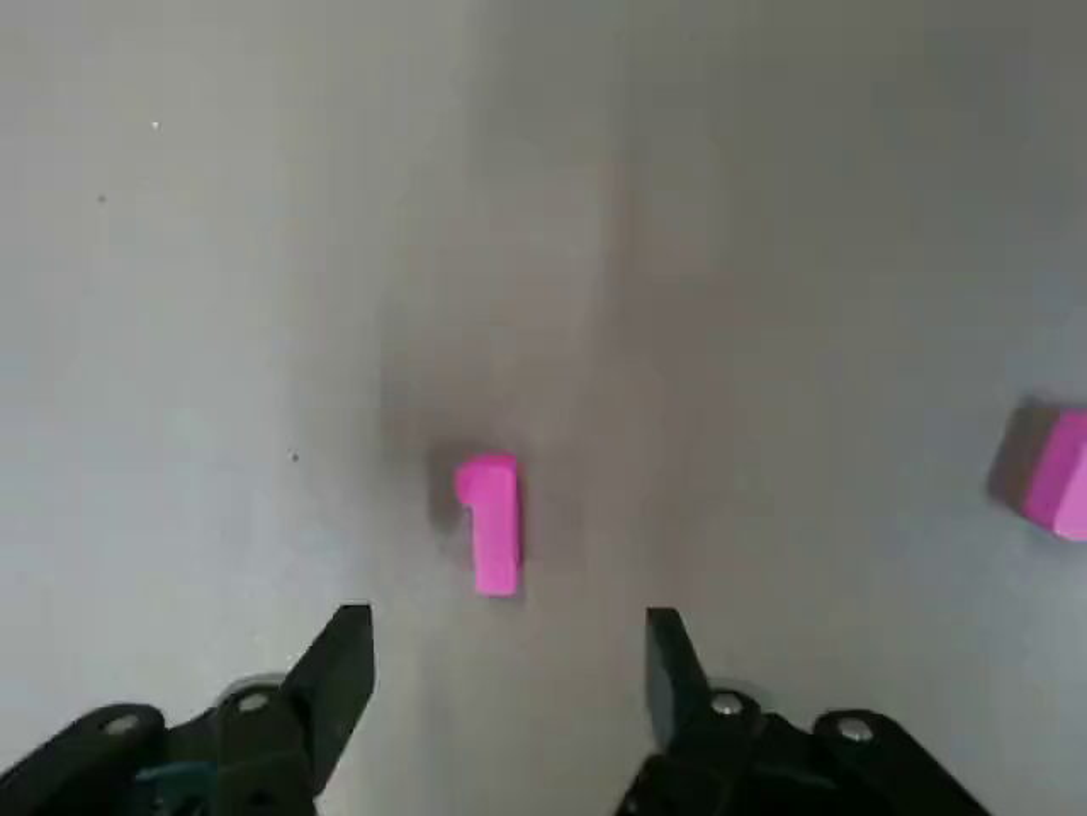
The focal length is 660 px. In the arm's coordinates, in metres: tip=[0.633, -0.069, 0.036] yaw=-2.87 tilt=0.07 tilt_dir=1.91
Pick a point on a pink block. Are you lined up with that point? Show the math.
Pink block: at (1055, 505)
Going straight down, the gripper lands at: (518, 580)
Gap right in the picture ≈ 0.144 m
Gap up in the picture ≈ 0.021 m
Picture right, in the arm's axes = (cos(yaw), sin(yaw)) = (cos(-2.87), sin(-2.87)) = (-0.963, -0.268)
Picture up, in the arm's axes = (-sin(yaw), cos(yaw)) = (0.268, -0.963)
Move = gap right × picture right + gap up × picture up = 0.144 × (-0.963, -0.268) + 0.021 × (0.268, -0.963) = (-0.133, -0.059) m
Goal = tip + move = (0.633, -0.069) + (-0.133, -0.059) = (0.500, -0.128) m
Length of the move = √((-0.133)² + (-0.059)²) = 0.145 m
Lined up (within 0.02 m)? 0.145 ≥ 0.02, so no
